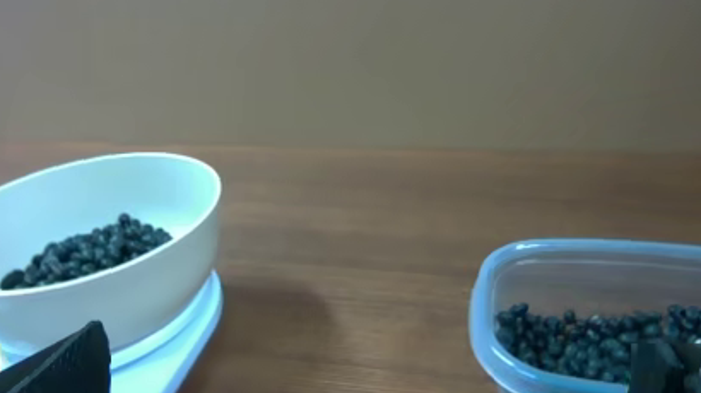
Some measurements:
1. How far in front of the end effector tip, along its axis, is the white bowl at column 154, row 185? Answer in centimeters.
About 29.2 cm.
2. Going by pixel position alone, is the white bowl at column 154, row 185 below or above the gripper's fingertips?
Above.
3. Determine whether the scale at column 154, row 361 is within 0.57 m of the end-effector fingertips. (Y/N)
Y
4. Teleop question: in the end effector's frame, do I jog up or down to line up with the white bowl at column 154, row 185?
Down.
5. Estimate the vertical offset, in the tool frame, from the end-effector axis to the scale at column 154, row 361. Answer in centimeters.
17.5 cm down.
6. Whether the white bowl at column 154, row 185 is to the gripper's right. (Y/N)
N
